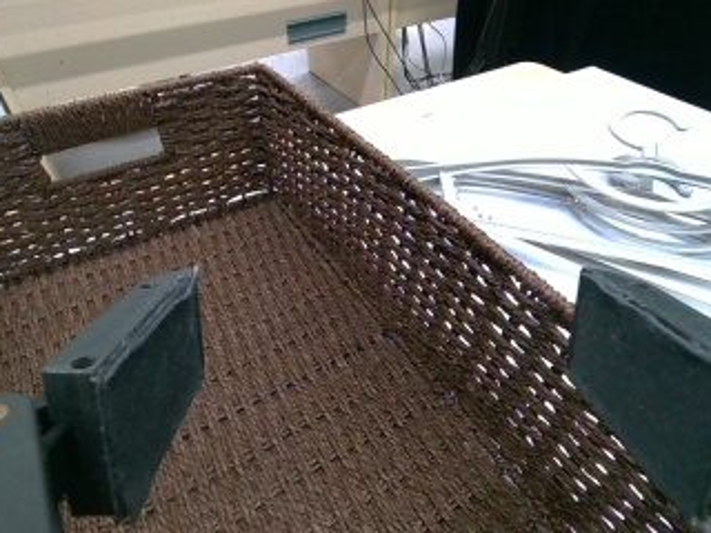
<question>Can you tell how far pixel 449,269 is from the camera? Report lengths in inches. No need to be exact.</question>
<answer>9 in.</answer>
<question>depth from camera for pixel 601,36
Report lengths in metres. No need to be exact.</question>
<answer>1.16 m.</answer>
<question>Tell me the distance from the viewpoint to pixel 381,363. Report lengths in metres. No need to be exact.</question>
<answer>0.30 m.</answer>
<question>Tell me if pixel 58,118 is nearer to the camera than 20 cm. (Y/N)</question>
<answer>N.</answer>
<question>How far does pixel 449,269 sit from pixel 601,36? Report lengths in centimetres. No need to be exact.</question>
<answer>120 cm.</answer>
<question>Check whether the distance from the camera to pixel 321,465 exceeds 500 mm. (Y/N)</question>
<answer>N.</answer>
